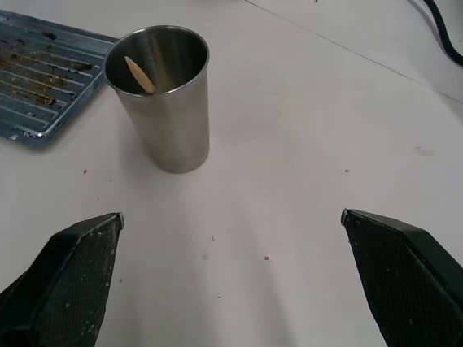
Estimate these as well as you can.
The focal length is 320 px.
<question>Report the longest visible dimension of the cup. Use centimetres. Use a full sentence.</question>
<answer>In real life, the cup is about 9.6 centimetres long.</answer>
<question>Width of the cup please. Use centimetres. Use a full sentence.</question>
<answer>Side to side, the width of the cup is about 5.7 centimetres.</answer>
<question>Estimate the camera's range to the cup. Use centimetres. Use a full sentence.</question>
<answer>The camera's distance to the cup comes out to 19.1 centimetres.</answer>
